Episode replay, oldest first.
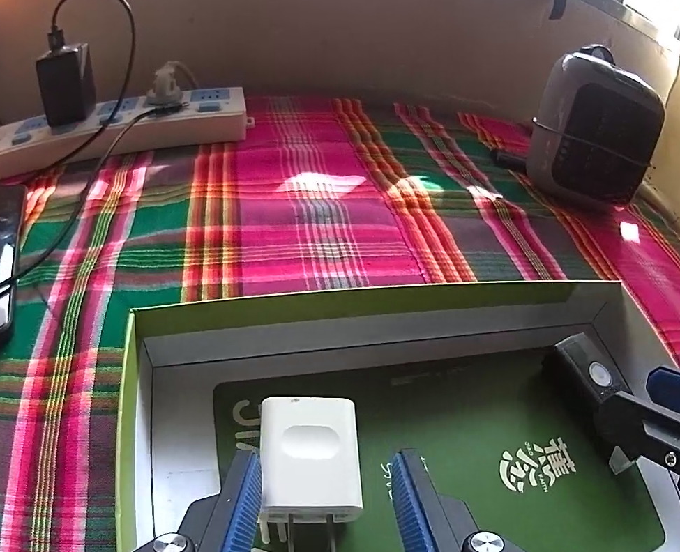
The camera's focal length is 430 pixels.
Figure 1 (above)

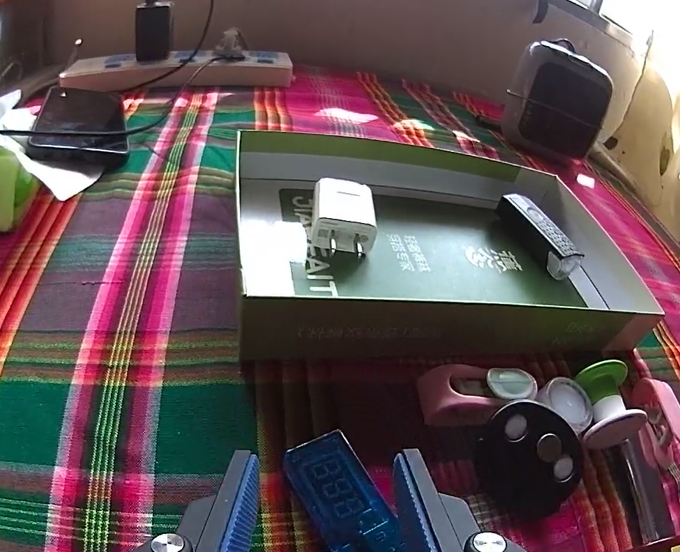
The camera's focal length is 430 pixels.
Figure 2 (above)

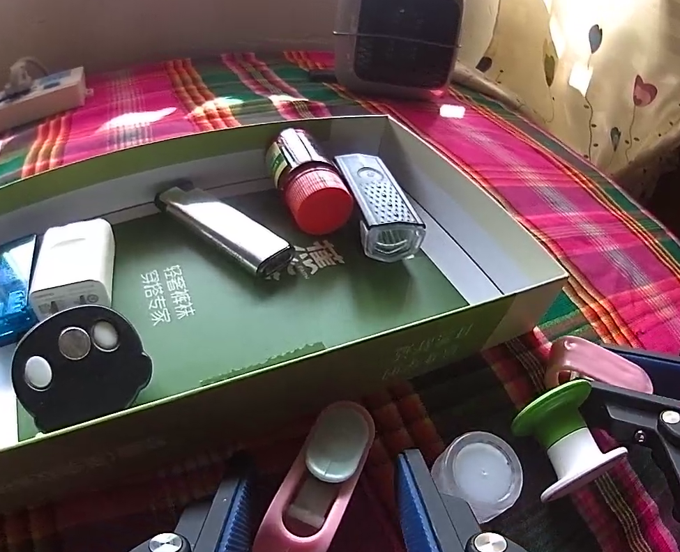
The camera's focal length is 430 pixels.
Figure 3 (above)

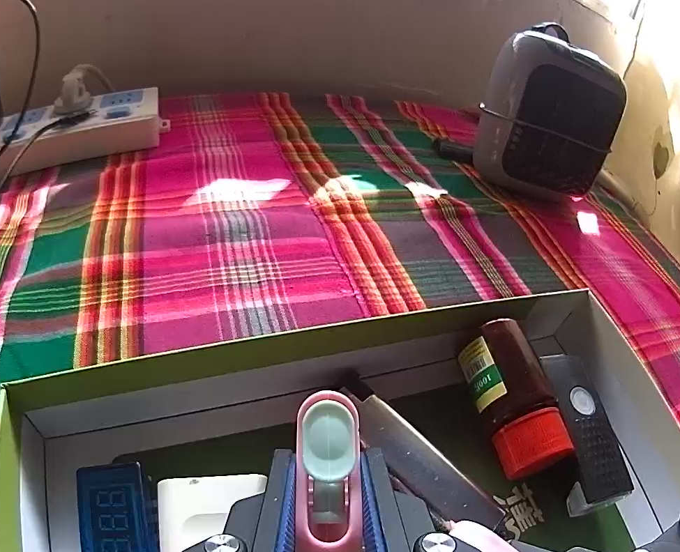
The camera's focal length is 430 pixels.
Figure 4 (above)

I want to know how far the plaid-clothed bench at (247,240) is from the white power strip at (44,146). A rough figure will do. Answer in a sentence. The distance is about 7 in.
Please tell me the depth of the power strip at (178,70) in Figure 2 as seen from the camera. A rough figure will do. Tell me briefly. 15 in or so.
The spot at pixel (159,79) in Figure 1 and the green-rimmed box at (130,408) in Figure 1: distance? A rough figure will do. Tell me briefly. Straight line: 12 in.
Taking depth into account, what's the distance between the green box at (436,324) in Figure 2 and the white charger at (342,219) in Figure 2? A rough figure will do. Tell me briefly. Around 3 in.
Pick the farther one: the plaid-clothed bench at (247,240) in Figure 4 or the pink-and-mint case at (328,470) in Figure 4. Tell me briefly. The plaid-clothed bench.
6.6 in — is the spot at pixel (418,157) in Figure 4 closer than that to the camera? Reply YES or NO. NO
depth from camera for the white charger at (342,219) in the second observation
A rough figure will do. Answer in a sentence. That's 8 in.
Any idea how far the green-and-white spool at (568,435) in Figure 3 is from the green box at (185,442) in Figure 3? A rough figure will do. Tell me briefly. Best guess: 5 in.
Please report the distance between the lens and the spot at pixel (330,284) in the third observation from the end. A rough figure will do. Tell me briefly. About 8 in.
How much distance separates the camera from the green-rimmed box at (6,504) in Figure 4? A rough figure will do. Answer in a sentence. It's 3 in away.
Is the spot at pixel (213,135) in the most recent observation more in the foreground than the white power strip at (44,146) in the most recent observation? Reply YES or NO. NO
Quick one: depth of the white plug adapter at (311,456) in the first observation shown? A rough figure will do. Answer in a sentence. I'd say 5 in.
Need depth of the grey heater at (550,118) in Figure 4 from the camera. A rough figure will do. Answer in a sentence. I'd say 11 in.
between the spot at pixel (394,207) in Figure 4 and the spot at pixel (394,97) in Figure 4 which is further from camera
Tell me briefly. Looks like the spot at pixel (394,97) in Figure 4.
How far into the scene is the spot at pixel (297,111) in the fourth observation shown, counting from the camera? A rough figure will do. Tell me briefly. Roughly 14 in.
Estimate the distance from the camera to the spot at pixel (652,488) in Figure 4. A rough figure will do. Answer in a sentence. That's 6 in.
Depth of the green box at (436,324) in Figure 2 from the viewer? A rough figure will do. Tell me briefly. Around 7 in.
